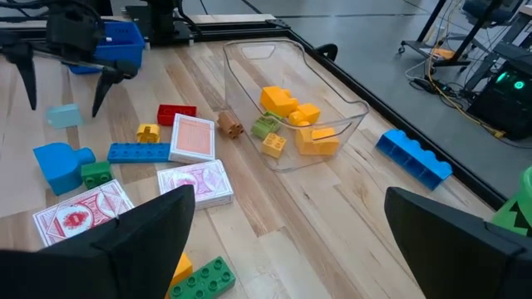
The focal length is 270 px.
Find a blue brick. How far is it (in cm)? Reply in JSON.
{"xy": [431, 170], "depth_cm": 46.3}
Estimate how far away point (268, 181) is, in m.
0.421
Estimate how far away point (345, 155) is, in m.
0.496
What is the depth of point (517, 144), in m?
2.334
